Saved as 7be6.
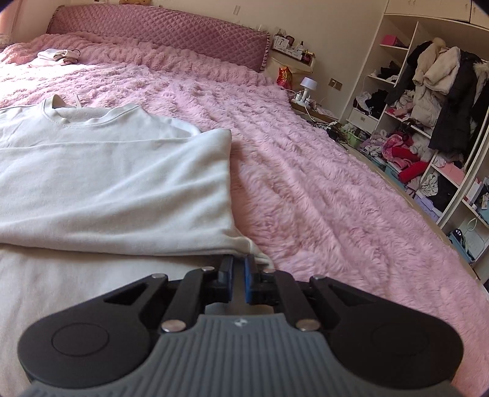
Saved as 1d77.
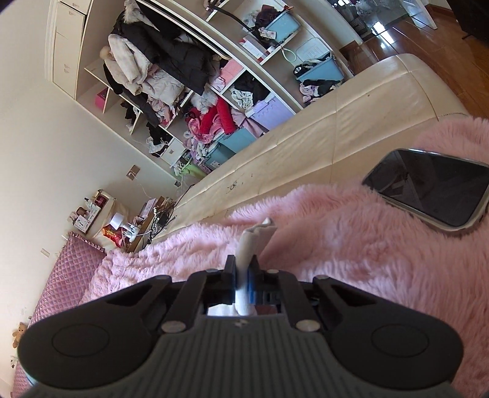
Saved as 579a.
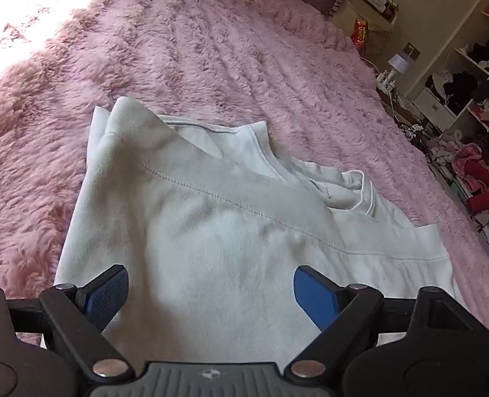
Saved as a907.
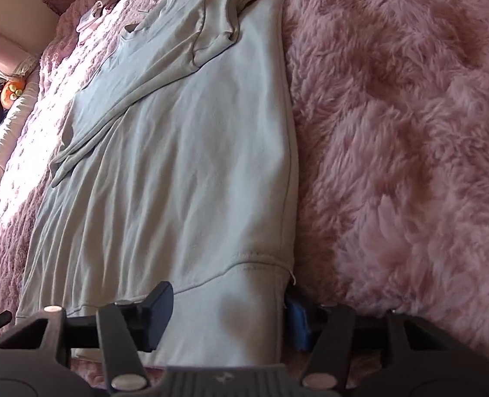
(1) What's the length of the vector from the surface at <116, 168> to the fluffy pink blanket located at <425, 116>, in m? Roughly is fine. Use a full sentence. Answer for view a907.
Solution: The real-world distance between the surface at <116, 168> and the fluffy pink blanket located at <425, 116> is approximately 0.3 metres.
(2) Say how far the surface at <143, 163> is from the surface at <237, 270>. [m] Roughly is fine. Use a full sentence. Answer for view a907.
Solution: The estimated distance from the surface at <237, 270> to the surface at <143, 163> is 0.2 metres.
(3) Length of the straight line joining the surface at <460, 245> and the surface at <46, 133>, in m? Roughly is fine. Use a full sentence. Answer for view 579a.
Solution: The distance separating the surface at <460, 245> and the surface at <46, 133> is roughly 0.7 metres.
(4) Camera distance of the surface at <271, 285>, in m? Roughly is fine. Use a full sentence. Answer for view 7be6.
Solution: The depth of the surface at <271, 285> is 0.1 metres.
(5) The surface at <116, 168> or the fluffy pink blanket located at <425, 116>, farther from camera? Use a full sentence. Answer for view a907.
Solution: Of the surface at <116, 168> and the fluffy pink blanket located at <425, 116>, the more remote from the camera is the surface at <116, 168>.
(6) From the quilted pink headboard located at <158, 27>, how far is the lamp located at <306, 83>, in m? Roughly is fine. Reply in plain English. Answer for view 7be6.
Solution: Straight-line distance, the quilted pink headboard located at <158, 27> to the lamp located at <306, 83>: 1.3 metres.
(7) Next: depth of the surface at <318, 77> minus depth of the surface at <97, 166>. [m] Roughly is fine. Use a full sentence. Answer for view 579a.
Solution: The distance from the camera to the surface at <318, 77> exceeds that to the surface at <97, 166> by 0.7 metres.
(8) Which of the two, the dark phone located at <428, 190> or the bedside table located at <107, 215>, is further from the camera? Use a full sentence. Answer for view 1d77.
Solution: Depth comparison of the dark phone located at <428, 190> and the bedside table located at <107, 215>: the farther is the bedside table.
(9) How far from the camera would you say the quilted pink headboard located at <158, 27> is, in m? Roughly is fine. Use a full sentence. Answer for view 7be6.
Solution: Measured from the camera, the quilted pink headboard located at <158, 27> is 1.3 metres away.
